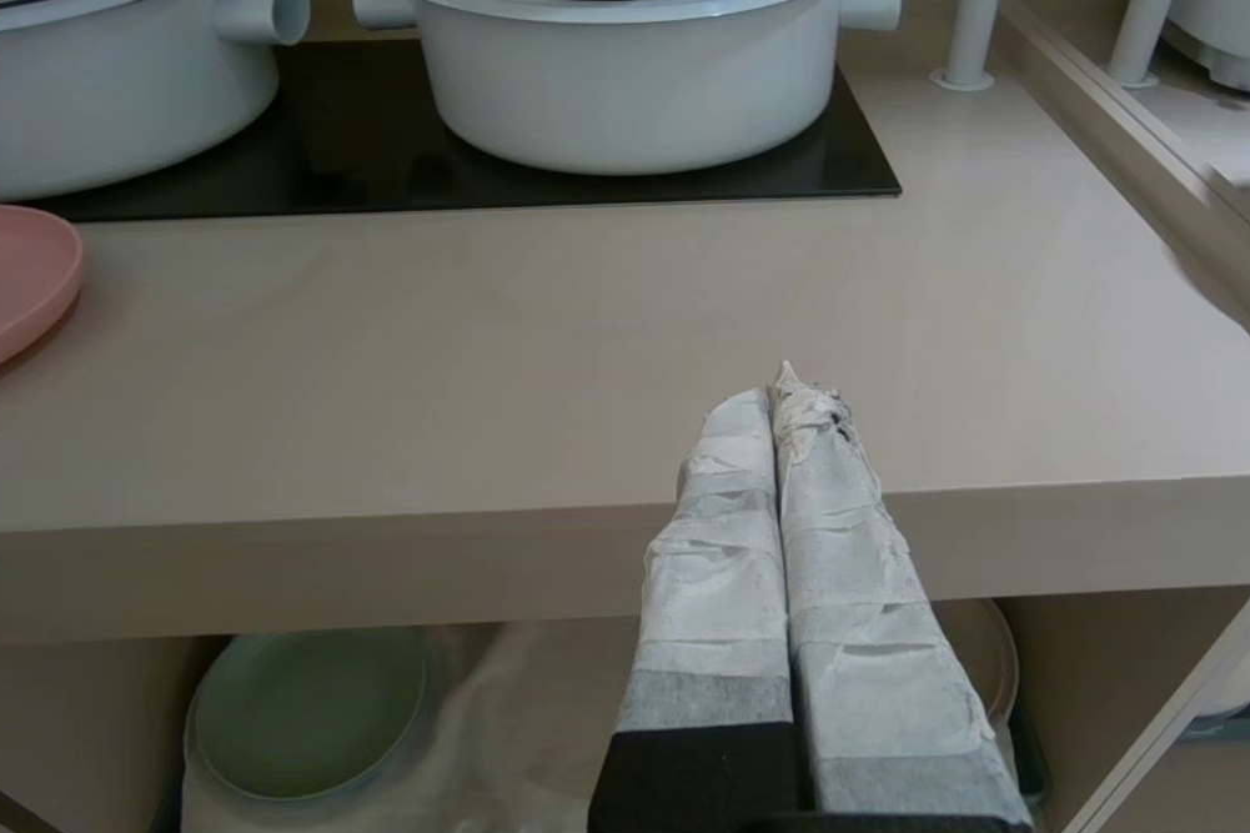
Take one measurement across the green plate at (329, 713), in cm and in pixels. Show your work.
Real span ~ 18.4 cm
Edge pixels: (193, 720), (419, 710)
Apparent span = sqrt((419 - 193)**2 + (720 - 710)**2) = 226 px
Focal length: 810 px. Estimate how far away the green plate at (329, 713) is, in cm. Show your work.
Depth = focal length * real span / apparent span = 810 * 18.4 / 226 = 65.9 cm
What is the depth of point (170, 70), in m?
0.525
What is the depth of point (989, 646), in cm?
71.1
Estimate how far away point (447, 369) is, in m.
0.399
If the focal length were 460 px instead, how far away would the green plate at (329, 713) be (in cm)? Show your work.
Depth = focal length * real span / apparent span = 460 * 18.4 / 226 = 37.5 cm
